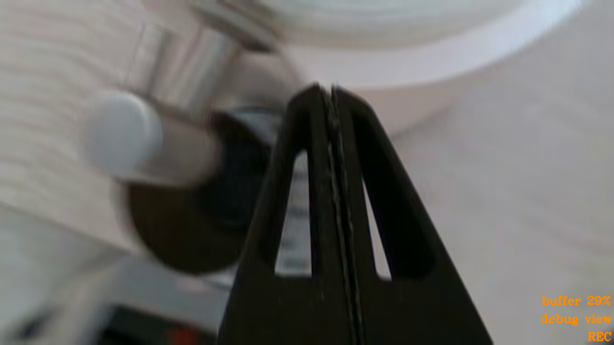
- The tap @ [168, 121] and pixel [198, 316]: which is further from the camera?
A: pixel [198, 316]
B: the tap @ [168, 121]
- A
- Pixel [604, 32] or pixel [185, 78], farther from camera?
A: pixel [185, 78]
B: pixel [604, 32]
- B
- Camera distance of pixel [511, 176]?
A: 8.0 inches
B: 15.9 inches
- B
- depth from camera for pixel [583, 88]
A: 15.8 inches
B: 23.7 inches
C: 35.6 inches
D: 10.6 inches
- A
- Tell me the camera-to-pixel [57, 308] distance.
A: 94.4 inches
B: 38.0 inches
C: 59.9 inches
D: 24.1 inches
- B
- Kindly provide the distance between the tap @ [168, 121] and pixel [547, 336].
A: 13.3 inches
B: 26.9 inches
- A
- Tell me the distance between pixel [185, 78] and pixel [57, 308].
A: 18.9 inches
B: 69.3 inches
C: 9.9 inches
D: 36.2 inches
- D
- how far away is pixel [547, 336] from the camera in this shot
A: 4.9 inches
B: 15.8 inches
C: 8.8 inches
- B
